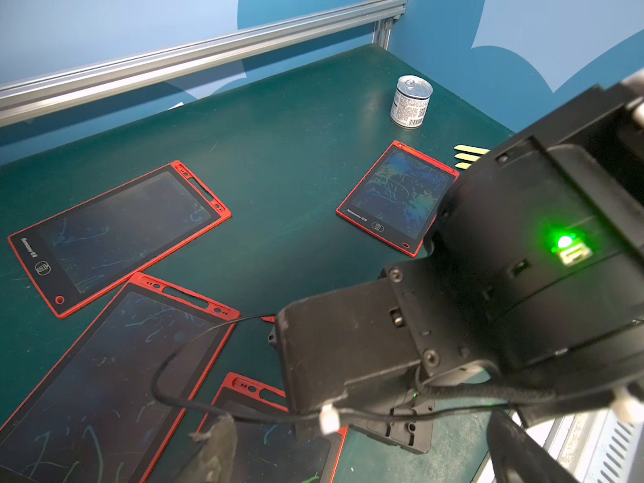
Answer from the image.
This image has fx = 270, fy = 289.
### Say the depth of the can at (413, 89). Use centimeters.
I'd say 52.8 cm.

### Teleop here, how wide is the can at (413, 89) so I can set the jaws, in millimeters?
The can at (413, 89): about 68 mm.

